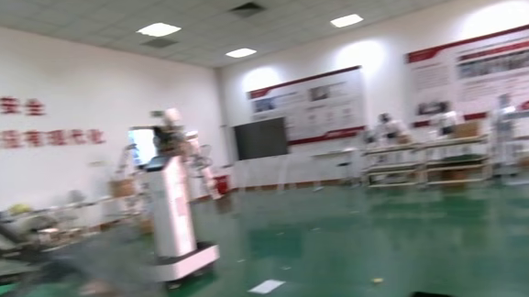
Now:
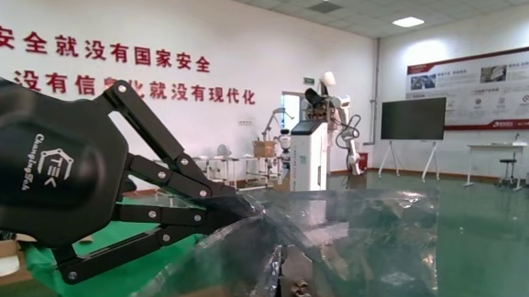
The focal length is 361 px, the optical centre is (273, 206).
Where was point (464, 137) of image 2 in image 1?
[307, 148]
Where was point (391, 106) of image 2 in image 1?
[241, 129]
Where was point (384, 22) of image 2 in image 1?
[220, 54]
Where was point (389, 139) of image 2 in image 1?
[245, 159]
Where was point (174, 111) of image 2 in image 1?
[7, 162]
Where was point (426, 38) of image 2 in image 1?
[259, 66]
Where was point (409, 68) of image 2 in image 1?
[249, 93]
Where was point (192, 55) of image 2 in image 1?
[20, 98]
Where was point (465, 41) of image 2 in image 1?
[291, 67]
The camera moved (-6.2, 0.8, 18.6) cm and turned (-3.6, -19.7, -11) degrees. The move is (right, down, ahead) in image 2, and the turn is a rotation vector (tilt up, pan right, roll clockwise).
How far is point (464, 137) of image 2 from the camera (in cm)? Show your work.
Match in image 1: (307, 148)
Lens distortion: small
Corrected for the turn = (307, 148) rotated by (3.6, 19.7, 11) degrees = (457, 138)
Parallax in x = 457 − 464 = -7 px, too small to triangulate
Depth ≈ 638.7 cm
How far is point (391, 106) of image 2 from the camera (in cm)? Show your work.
Match in image 1: (241, 129)
Lens distortion: small
Corrected for the turn = (241, 129) rotated by (3.6, 19.7, 11) degrees = (386, 109)
Parallax in x = 386 − 391 = -5 px, too small to triangulate
Depth ≈ 700.2 cm
